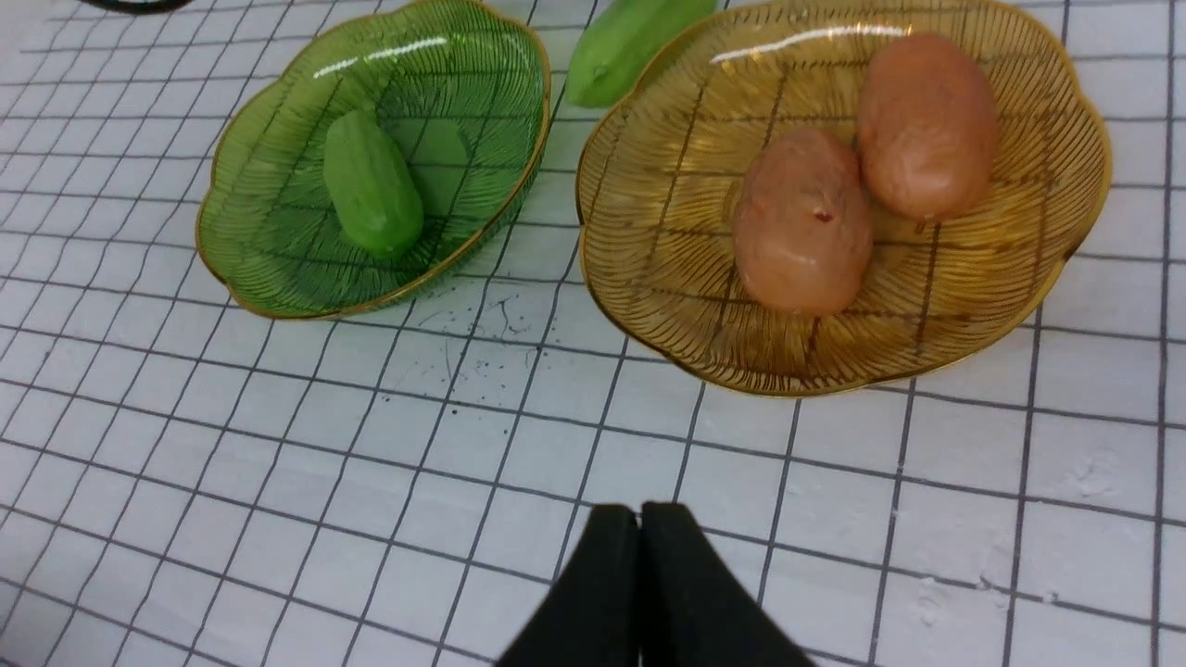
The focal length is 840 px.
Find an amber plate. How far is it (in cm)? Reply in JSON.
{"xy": [649, 232], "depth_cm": 46.5}
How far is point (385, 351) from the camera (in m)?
0.50
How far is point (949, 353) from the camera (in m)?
0.36
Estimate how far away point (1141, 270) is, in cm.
37.0
